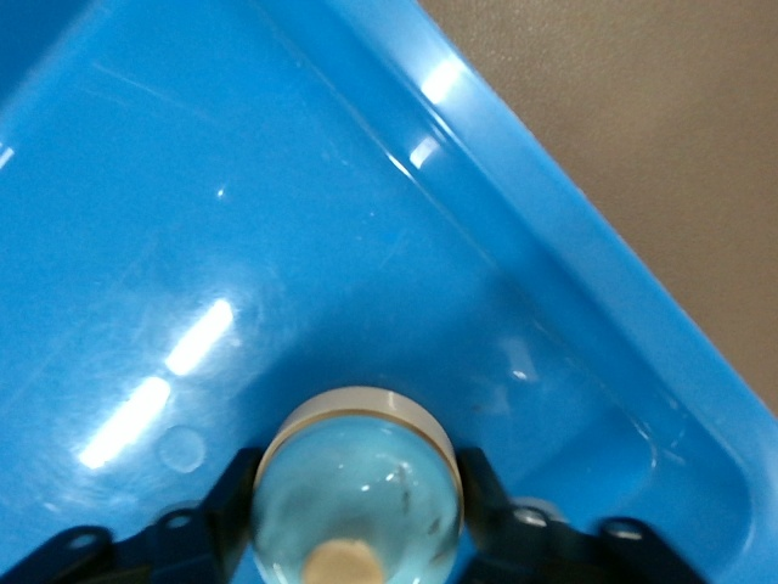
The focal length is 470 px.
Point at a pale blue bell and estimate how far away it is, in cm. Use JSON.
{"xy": [355, 481], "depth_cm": 11.7}
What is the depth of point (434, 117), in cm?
10.5
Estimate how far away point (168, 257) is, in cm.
14.2
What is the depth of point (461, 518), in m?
0.13
